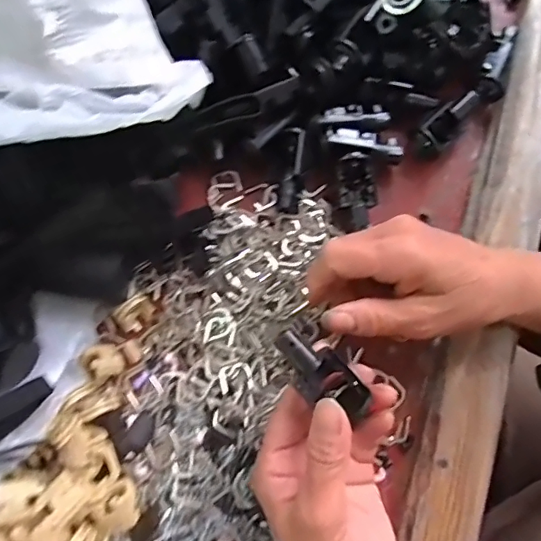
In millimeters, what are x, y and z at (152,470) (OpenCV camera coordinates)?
(-67, 115, 295)

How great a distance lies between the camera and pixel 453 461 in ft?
0.96

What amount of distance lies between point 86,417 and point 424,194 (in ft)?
0.83

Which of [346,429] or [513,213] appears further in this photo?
[513,213]

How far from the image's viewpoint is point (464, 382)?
0.30 metres

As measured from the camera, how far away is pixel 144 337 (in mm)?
319

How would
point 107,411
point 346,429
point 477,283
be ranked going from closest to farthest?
point 346,429 → point 477,283 → point 107,411

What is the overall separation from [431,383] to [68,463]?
0.696ft

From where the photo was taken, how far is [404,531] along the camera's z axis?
0.952 feet

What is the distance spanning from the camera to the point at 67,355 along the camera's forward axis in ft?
1.02

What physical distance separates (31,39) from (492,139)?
281mm

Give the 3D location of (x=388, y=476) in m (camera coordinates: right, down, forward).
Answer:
(0.072, 0.124, 0.304)

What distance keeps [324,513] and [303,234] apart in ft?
0.55

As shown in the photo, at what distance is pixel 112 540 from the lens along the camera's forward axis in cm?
27.7

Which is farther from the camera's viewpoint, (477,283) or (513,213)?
(513,213)

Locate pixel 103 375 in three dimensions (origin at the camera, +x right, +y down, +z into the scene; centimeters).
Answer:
(-9.8, 6.2, 30.3)

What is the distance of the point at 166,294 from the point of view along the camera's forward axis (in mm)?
323

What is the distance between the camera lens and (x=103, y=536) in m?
0.27

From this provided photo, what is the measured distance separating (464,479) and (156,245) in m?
0.23

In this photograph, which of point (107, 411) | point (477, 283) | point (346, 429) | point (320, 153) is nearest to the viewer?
point (346, 429)

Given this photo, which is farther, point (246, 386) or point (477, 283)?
point (246, 386)

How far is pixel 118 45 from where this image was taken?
243 mm

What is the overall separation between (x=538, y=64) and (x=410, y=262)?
205 millimetres
